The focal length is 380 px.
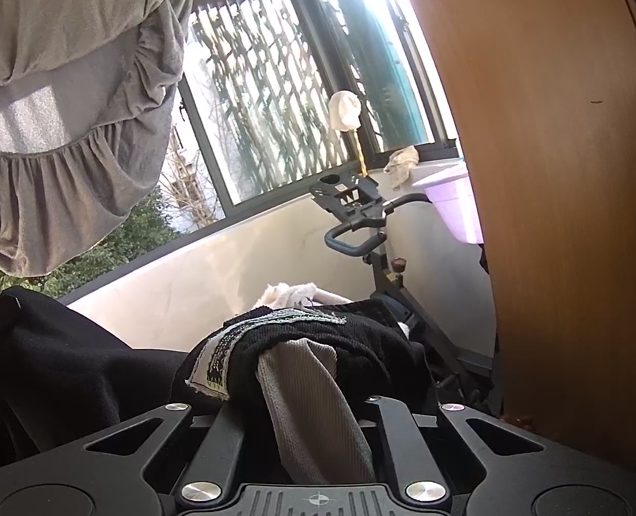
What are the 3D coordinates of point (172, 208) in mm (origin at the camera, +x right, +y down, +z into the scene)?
(-638, -224, 1583)

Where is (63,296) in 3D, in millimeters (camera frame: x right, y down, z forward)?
(-1085, 141, 1345)

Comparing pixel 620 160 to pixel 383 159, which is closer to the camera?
pixel 620 160

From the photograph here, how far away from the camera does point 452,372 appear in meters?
1.18

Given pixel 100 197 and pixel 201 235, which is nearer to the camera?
pixel 100 197

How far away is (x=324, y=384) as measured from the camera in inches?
3.24

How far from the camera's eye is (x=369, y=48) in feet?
5.19

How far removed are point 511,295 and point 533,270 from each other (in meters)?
0.07

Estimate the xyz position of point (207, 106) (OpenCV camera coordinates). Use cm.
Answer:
(-50.4, -70.4, 159.5)

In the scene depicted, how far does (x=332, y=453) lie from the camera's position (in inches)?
2.96

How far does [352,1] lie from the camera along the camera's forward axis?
4.920 feet

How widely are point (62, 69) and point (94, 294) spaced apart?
89.4 cm

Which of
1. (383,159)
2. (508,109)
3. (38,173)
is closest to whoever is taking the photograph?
(508,109)

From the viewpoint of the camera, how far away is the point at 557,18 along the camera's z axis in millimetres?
262

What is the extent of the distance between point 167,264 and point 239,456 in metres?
1.53

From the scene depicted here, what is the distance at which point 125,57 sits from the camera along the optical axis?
0.96 metres

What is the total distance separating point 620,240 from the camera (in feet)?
1.01

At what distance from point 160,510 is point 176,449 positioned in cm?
2.4

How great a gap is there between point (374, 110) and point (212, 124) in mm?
773

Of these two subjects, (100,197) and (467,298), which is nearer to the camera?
(100,197)

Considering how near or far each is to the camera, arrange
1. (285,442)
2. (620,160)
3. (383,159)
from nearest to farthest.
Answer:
(285,442), (620,160), (383,159)

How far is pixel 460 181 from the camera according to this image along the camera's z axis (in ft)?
2.47

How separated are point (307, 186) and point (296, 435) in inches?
68.97
